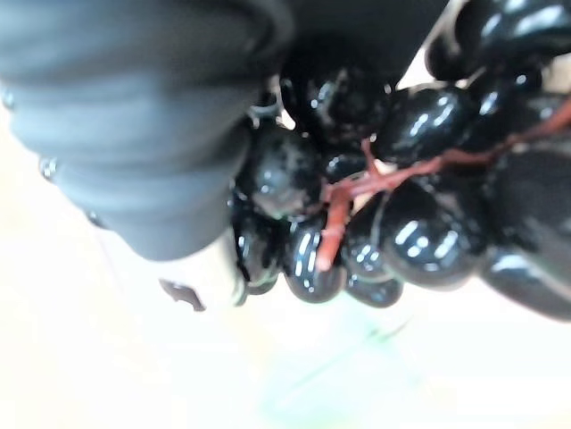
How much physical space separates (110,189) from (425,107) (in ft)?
0.267

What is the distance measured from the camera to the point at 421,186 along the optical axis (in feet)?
0.228

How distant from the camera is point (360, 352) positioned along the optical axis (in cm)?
25.6

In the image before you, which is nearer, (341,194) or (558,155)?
(558,155)

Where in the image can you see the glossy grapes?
[401, 206]

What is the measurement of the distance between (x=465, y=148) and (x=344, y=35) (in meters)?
0.045

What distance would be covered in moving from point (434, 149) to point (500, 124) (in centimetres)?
1.5

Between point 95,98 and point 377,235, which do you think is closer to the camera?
point 95,98

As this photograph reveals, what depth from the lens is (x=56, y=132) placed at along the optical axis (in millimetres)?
51

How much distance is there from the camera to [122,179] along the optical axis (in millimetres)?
59

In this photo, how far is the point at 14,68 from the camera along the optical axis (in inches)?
1.65

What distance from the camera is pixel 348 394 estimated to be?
261 mm

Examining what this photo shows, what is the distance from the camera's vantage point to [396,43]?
0.069 m

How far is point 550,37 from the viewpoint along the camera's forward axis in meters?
0.065

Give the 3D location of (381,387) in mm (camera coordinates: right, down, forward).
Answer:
(97, 142, 252)

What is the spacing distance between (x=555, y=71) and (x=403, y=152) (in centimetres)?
3.9

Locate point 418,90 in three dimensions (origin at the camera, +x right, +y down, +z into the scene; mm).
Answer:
(41, -38, 78)
